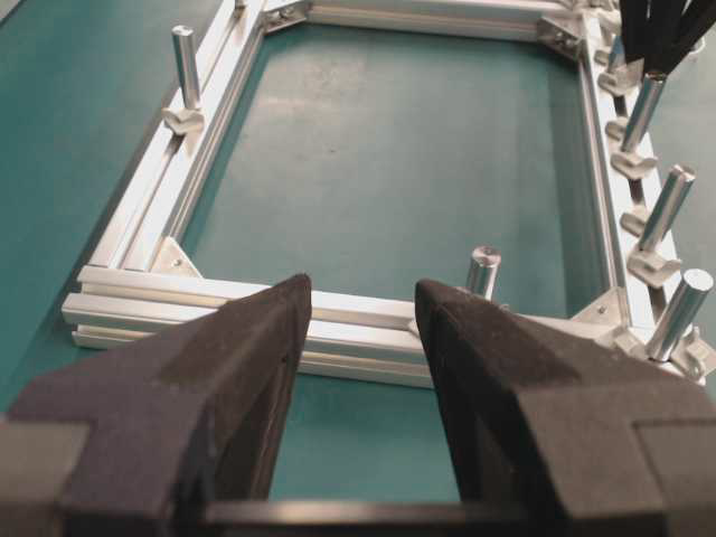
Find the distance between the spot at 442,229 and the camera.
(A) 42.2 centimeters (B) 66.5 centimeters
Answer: (A) 42.2 centimeters
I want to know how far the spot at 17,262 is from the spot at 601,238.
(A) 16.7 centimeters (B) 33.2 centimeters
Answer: (B) 33.2 centimeters
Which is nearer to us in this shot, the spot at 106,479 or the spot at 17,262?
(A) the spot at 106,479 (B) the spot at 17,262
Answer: (A) the spot at 106,479
